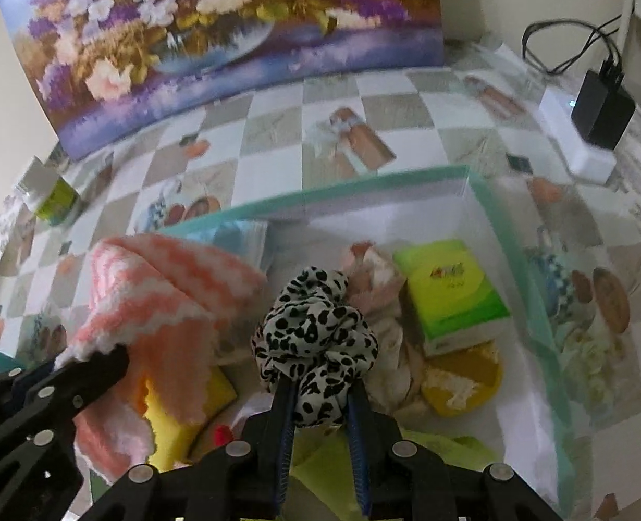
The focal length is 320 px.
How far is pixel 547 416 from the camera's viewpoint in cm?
13.1

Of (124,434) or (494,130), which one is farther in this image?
(494,130)

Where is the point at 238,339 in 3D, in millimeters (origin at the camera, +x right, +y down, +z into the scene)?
(-49, 47, 183)

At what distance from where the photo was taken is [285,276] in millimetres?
215

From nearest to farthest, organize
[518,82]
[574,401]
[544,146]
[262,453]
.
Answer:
1. [262,453]
2. [574,401]
3. [544,146]
4. [518,82]

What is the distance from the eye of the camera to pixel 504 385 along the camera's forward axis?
15.4 centimetres

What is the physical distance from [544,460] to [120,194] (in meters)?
0.459

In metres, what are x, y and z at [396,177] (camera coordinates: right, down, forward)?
(0.052, -0.058, 0.211)

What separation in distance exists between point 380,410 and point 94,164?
19.88 inches

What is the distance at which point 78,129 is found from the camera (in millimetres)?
379

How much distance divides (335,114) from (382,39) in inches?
5.48

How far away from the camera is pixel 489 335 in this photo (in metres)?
0.148

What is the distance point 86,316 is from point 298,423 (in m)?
0.255

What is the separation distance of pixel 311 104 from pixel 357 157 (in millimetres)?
105

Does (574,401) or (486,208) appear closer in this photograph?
(574,401)

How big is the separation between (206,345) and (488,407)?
156mm

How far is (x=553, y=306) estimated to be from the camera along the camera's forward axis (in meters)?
0.171

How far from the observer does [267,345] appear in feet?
0.410

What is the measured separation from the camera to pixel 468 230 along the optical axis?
8.19 inches

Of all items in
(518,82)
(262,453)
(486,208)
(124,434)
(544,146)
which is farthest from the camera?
(518,82)

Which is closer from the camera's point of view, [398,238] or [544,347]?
[544,347]

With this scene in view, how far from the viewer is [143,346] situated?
115 mm

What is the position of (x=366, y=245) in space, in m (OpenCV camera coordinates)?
(0.026, -0.009, 0.181)
